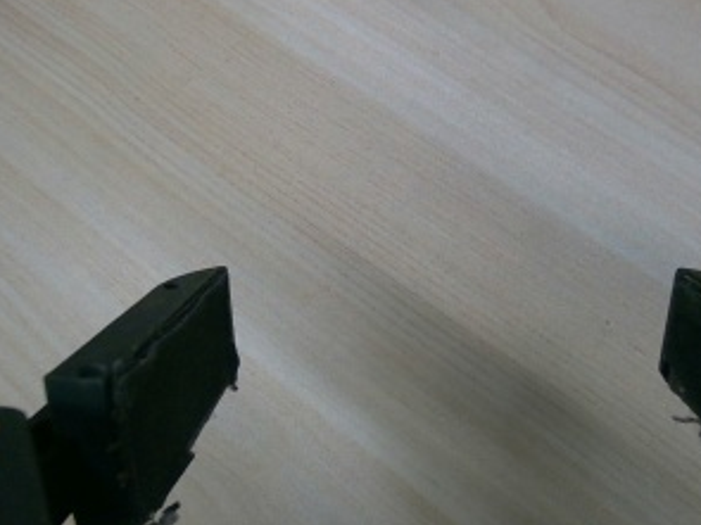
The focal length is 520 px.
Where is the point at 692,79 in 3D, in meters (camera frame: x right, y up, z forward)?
(0.096, 0.051, 0.135)

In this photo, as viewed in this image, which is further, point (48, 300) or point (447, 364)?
point (48, 300)

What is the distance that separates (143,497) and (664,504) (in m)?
0.117

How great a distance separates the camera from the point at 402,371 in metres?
0.138

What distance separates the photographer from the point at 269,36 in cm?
16.6

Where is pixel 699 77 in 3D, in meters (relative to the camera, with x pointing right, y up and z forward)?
(0.098, 0.052, 0.134)

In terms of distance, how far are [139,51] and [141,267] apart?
0.237ft

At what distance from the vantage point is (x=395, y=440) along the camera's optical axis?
135 millimetres

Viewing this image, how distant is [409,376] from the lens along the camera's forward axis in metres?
0.137

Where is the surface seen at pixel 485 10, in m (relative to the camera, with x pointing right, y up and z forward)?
(0.041, 0.076, 0.152)

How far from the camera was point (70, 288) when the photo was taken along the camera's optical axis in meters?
0.164

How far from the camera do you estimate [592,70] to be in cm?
14.1

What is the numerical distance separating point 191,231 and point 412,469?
9.3cm

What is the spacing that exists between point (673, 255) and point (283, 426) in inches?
4.47

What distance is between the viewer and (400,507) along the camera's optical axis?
0.132m

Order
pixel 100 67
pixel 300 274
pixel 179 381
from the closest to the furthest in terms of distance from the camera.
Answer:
pixel 179 381 < pixel 300 274 < pixel 100 67

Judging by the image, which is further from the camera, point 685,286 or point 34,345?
point 34,345

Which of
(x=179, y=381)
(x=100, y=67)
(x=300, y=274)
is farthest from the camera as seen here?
(x=100, y=67)

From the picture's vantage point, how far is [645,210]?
13.1 cm

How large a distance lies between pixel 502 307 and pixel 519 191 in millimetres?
33

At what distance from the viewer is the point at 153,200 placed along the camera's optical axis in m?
0.163

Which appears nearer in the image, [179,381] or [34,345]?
[179,381]

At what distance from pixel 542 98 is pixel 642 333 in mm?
71
